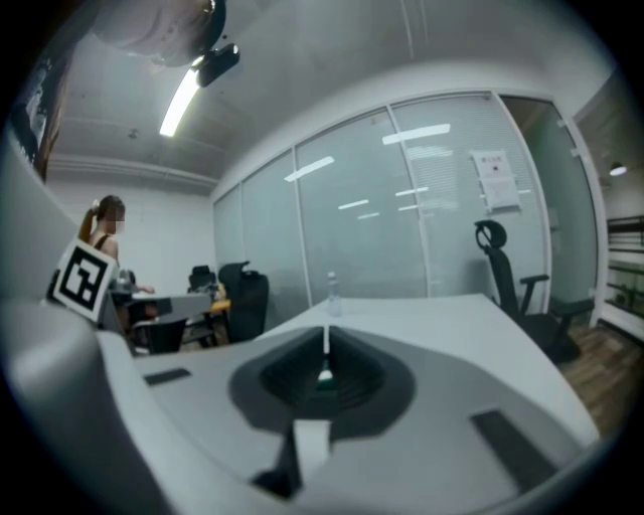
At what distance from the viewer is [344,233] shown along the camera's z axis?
1315 mm

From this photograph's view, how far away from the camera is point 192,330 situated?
1915 mm

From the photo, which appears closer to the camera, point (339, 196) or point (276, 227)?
point (339, 196)

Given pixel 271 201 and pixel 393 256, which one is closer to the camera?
pixel 393 256

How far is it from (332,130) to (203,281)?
315.7 cm

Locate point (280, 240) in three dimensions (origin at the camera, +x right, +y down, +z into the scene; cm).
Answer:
(-51.4, -14.4, 170.2)

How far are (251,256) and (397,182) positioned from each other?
6.466ft

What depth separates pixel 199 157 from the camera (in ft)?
7.909

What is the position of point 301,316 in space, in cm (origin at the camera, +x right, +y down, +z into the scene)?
(-13.4, 36.1, 82.4)

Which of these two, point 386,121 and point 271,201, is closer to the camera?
point 386,121

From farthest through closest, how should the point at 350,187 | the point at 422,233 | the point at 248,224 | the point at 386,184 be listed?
1. the point at 248,224
2. the point at 350,187
3. the point at 386,184
4. the point at 422,233

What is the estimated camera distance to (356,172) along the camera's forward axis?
1.228m

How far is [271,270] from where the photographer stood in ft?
5.933

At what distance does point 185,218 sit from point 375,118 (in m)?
3.573

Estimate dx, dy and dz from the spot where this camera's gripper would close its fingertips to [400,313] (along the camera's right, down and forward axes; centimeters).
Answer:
(38.0, 24.1, 56.3)

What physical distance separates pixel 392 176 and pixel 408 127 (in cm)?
49.6

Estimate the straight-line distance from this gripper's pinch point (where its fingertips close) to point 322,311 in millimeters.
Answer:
813

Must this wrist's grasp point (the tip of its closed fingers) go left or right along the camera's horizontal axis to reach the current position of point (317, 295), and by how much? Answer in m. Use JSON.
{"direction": "left", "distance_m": 0.067}

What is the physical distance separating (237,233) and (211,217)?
51.69 inches

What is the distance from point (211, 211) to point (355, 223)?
3.150m

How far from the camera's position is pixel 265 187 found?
181.5 cm

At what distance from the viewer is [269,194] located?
177.8 cm

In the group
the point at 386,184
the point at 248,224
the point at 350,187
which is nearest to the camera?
the point at 386,184

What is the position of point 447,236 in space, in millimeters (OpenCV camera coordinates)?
(883, -119, 916)

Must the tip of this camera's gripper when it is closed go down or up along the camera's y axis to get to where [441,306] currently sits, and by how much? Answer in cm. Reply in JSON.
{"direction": "down", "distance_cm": 21.4}

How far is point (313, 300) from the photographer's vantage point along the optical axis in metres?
1.518

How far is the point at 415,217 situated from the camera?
1025 mm
